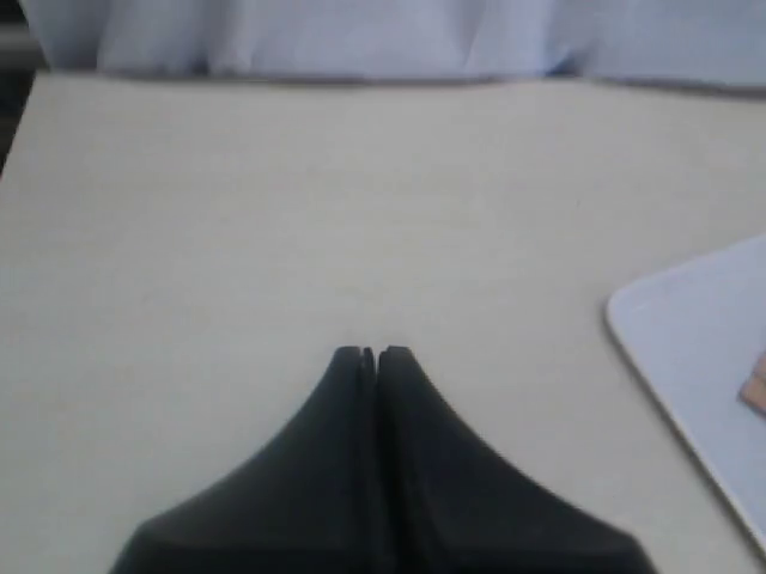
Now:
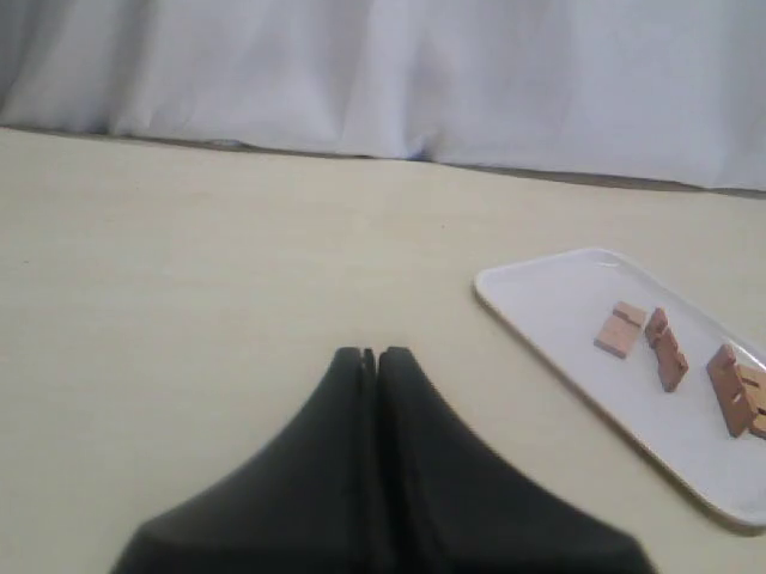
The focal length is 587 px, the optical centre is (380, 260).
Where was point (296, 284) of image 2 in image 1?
[408, 307]
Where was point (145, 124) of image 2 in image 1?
[246, 63]
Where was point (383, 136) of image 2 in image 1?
[519, 58]
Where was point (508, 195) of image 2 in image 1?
[671, 134]
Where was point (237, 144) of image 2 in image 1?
[349, 77]
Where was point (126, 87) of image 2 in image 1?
[222, 25]
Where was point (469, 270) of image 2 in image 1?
[606, 276]
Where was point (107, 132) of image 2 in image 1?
[207, 71]
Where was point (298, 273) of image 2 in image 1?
[411, 289]
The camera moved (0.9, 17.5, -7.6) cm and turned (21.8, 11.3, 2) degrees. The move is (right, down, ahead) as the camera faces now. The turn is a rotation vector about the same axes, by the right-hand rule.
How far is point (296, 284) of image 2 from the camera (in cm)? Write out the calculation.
Same point in image 1: (408, 307)
Lens distortion: small
Corrected for the turn = (408, 307) rotated by (-21.8, -11.3, -2) degrees = (293, 555)
Parallax in y = 555 - 284 = 271 px
Pixels from centre = 555 - 260 = 295 px
Depth = (focal length * move down - pixels from centre * move ahead) / parallax = (587 * 17.5 - 295 * (-7.6)) / 271 = (10272.5 - (-2242)) / 271 = 12514.5 / 271 = 46.2 cm
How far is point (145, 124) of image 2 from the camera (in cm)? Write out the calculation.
Same point in image 1: (246, 63)
Lens distortion: small
Corrected for the turn = (246, 63) rotated by (-21.8, -11.3, -2) degrees = (123, 296)
Parallax in y = 296 - 124 = 172 px
Pixels from centre = 296 - 260 = 36 px
Depth = (focal length * move down - pixels from centre * move ahead) / parallax = (587 * 17.5 - 36 * (-7.6)) / 172 = (10272.5 - (-273.6)) / 172 = 10546.1 / 172 = 61.3 cm
